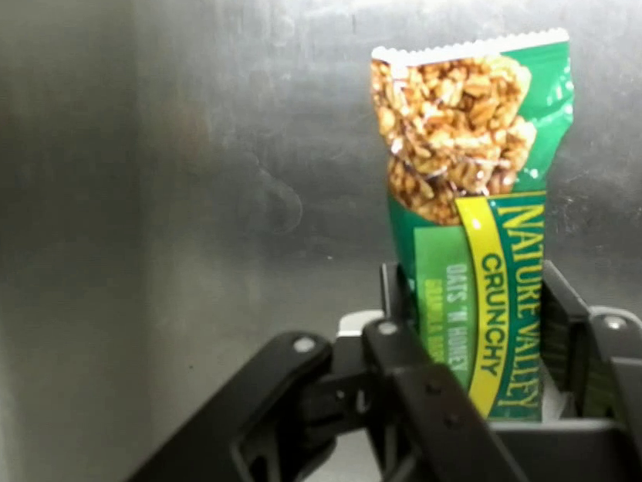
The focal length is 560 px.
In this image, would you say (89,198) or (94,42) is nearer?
(94,42)

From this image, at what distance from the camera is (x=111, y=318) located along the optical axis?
0.890ft

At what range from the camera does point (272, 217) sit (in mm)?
252

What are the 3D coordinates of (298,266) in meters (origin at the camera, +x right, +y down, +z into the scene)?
(-0.010, 0.012, 0.260)

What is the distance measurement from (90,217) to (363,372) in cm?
17.6

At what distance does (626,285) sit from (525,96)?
0.167m

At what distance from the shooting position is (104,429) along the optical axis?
0.776 feet

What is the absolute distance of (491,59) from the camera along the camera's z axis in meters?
0.129

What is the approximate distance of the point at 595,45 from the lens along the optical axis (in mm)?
219

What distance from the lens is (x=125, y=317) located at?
27.0 centimetres

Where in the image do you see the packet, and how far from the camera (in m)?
[461, 190], 0.137 m

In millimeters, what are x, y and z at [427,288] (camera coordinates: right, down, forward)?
(28, 12, 144)

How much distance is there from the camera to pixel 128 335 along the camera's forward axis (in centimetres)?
27.4

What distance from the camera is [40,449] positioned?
6.72 inches

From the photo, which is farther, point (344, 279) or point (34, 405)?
point (344, 279)

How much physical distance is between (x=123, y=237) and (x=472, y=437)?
0.684ft

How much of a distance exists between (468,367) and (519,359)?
1.4cm

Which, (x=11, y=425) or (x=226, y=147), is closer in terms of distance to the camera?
(x=11, y=425)
